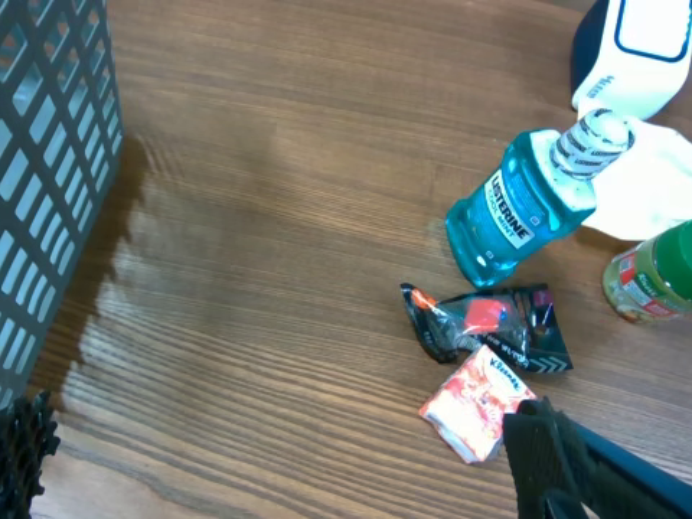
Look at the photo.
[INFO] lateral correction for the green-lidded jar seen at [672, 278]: right
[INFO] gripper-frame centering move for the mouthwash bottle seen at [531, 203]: 17 cm to the right and 3 cm down
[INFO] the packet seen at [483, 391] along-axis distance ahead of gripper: 20 cm
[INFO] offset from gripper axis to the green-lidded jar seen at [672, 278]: 30 cm to the right and 10 cm down
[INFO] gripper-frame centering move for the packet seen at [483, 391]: 15 cm to the right and 17 cm down
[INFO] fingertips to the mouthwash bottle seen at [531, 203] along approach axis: 23 cm
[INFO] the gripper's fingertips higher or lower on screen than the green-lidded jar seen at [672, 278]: lower
